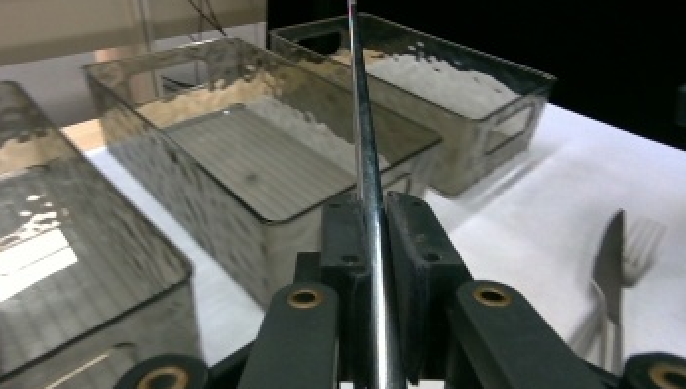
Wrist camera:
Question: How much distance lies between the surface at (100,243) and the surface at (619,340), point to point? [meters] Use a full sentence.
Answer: From the surface at (100,243) to the surface at (619,340) it is 0.342 m.

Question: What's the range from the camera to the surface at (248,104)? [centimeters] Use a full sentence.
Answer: The distance from the camera to the surface at (248,104) is 46.8 cm.

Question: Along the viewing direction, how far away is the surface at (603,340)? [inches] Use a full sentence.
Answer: In this image, the depth of the surface at (603,340) is roughly 10.3 in.

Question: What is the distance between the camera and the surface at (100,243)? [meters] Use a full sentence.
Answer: The surface at (100,243) is at a depth of 0.291 m.

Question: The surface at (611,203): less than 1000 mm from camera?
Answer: Yes.

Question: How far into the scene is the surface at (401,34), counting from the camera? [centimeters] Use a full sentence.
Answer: The range from the camera to the surface at (401,34) is 52.4 cm.

